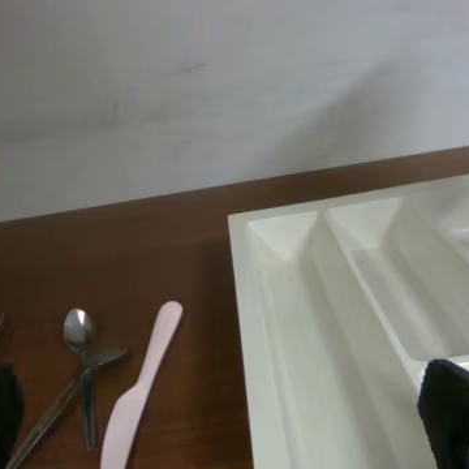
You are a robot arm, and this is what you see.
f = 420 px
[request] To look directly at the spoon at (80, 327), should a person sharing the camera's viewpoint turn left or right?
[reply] left
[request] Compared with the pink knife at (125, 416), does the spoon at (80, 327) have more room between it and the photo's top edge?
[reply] no
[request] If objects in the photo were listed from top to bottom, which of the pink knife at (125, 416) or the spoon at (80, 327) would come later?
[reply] the pink knife
